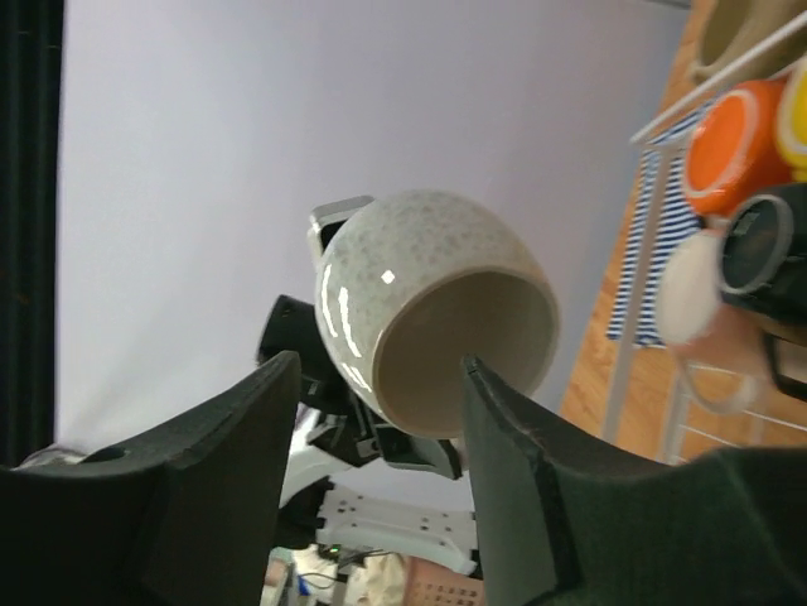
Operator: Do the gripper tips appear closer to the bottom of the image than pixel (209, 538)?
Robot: No.
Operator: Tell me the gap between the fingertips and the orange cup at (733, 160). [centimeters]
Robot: Roughly 27.3 cm.
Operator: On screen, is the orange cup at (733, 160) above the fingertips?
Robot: Yes.
